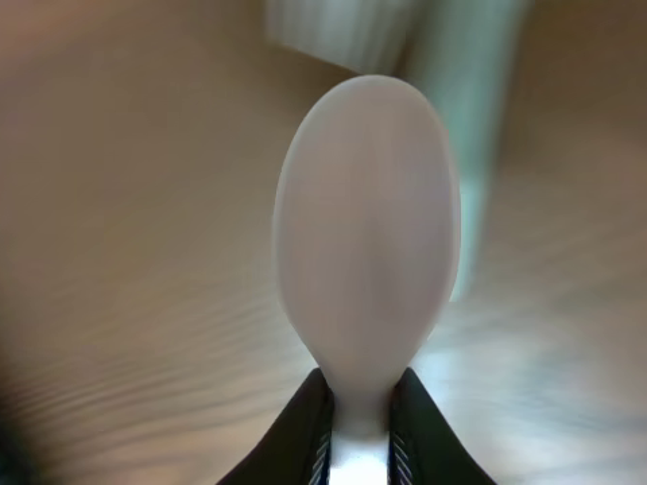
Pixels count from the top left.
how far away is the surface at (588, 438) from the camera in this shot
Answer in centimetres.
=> Roughly 17.0cm from the viewpoint.
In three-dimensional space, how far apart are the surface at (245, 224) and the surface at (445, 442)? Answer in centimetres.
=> About 13.1cm apart.
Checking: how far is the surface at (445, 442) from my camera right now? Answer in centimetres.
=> That's 6.4cm.
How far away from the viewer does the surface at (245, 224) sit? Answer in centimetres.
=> About 17.9cm from the camera.
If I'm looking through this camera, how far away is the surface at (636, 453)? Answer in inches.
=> The surface at (636, 453) sits about 6.6in away.
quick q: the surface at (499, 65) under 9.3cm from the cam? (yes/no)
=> no
